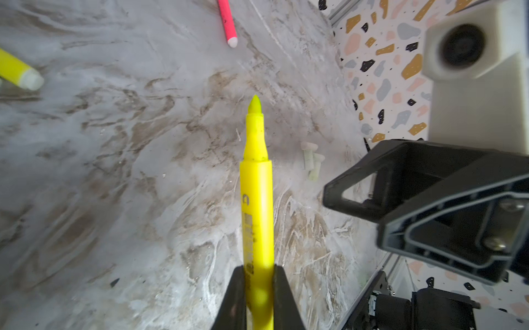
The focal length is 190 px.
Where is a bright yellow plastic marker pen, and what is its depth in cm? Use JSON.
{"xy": [256, 165], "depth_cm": 8.0}
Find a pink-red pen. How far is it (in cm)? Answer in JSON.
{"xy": [230, 31], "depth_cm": 27.6}
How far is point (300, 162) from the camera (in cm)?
33.8
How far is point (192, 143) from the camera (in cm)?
21.1
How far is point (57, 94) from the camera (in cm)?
14.7
